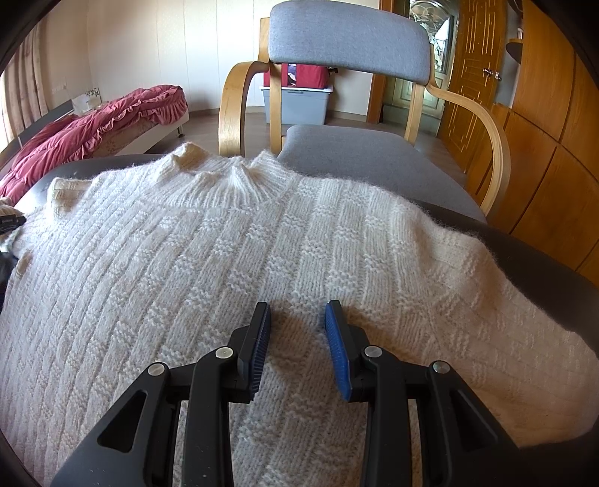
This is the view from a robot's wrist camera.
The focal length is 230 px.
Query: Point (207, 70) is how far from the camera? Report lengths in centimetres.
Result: 172.2 cm.
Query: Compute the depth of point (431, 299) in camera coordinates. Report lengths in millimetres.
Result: 122 mm.
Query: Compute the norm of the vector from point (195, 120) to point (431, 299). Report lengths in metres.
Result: 2.562 m.
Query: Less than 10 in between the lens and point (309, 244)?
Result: Yes.
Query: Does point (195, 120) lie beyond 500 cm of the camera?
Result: No.
